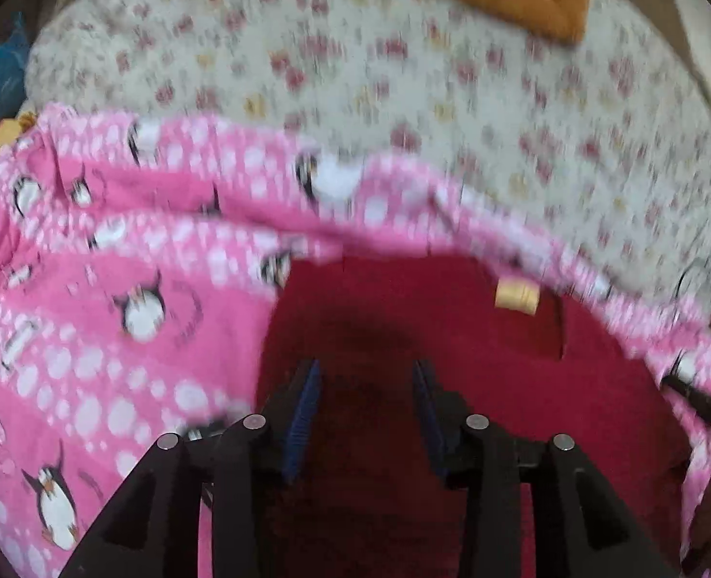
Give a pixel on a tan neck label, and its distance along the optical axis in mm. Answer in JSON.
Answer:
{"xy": [516, 296], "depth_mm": 231}

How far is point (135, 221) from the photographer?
209mm

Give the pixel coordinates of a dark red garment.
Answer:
(463, 351)

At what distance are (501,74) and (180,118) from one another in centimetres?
32.1

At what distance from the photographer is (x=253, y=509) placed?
4.7 centimetres

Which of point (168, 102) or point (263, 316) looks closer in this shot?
point (263, 316)

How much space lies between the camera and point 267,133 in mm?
206

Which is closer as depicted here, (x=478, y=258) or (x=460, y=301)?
(x=460, y=301)

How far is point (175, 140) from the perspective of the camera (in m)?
0.202

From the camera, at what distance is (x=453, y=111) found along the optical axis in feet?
0.760

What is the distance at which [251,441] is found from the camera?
2.65 inches

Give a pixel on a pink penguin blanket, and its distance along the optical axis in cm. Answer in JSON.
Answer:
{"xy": [124, 255], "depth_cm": 18.1}

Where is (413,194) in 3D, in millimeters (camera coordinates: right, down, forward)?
(43, -71, 212)

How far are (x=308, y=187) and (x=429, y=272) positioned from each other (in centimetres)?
10.9

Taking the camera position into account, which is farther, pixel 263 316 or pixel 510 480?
pixel 263 316

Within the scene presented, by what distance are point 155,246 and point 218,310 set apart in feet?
0.300

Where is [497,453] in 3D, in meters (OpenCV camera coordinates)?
(0.036, 0.042, 0.062)

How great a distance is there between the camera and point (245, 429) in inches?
2.81

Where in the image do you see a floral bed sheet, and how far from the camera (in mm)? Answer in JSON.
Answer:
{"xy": [414, 85], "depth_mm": 226}

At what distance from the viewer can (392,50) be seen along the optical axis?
21.6 centimetres
